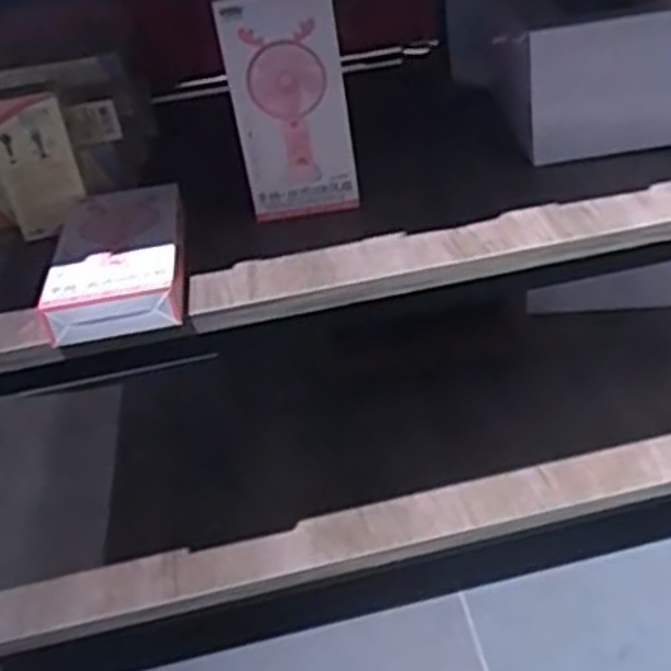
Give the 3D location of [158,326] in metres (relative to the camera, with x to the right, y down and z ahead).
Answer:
(-0.164, -0.009, 0.810)

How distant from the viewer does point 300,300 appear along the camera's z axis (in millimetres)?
846

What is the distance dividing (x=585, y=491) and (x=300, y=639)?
41.7 cm

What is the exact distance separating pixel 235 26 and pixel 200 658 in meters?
0.78

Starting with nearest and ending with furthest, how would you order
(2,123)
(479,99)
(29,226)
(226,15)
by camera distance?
(226,15) < (2,123) < (29,226) < (479,99)

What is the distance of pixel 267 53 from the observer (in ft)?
2.89

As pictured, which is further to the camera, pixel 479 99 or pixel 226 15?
pixel 479 99

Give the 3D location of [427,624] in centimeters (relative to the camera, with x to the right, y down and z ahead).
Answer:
(12.0, 37.1, 109.7)

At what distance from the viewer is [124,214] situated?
968 millimetres

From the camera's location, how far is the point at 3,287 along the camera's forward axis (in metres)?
0.95

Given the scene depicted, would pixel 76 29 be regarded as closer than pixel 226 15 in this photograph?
No

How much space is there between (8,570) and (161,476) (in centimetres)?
24.2

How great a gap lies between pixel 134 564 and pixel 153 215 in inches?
17.27

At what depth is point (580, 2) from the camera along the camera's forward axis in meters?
1.40

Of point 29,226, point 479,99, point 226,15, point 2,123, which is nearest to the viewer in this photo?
point 226,15

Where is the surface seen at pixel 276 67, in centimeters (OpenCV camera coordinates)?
(-6.1, -28.2, 89.2)

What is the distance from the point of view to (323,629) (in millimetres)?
1125

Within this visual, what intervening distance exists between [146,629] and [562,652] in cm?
50.9

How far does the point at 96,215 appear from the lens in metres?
0.95

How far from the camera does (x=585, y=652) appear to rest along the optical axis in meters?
1.02

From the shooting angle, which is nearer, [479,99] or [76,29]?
[76,29]

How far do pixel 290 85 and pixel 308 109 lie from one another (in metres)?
0.03

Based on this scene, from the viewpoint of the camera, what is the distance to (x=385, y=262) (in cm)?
85.4
